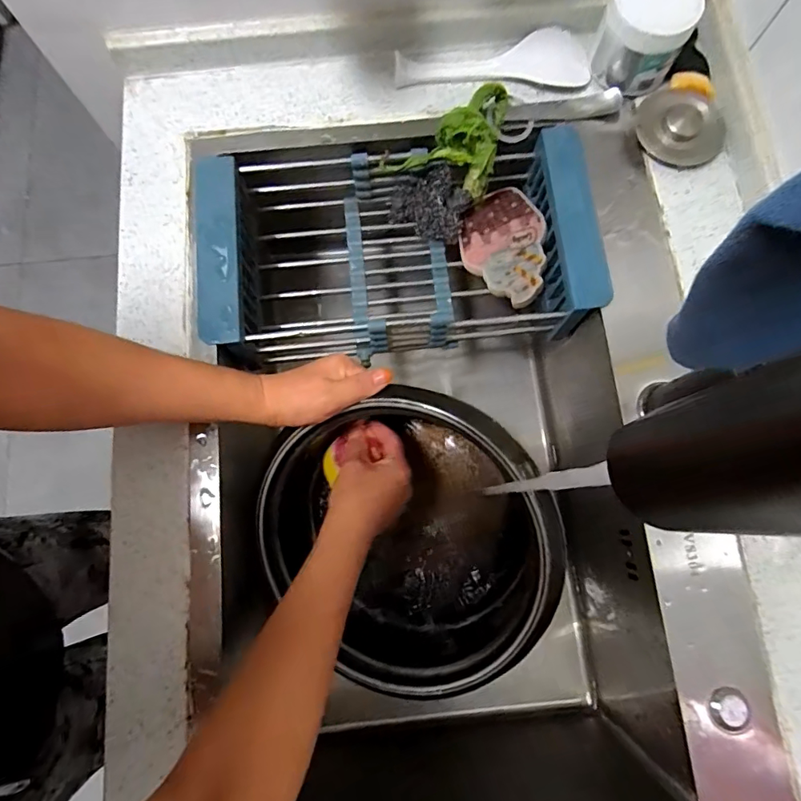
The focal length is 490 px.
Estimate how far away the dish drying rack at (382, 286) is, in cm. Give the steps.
Edge pixels: (194, 267), (600, 230)
Physical span across the view ≈ 43.2 cm
Apparent span = √((600 - 194)² + (267 - 230)²) = 408 px
Depth = focal length · physical span / apparent span = 490 · 43.2 / 408 = 51.9 cm
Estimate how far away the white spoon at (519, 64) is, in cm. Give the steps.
Edge pixels: (394, 58), (589, 58)
Physical span across the view ≈ 19.4 cm
Apparent span = 589 - 394 = 195 px
Depth = focal length · physical span / apparent span = 490 · 19.4 / 195 = 48.7 cm
